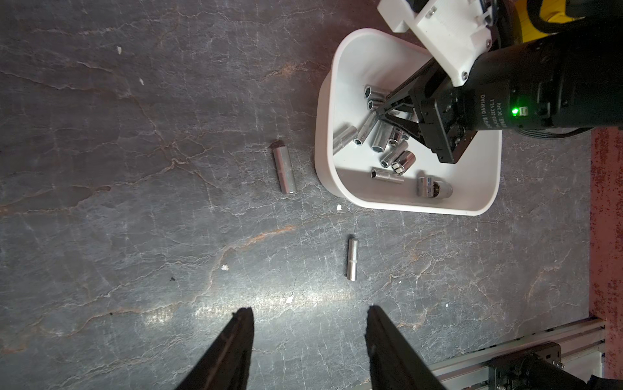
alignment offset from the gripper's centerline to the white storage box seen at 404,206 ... right 9.7 cm and down 2.3 cm
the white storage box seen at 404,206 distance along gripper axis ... 13.0 cm
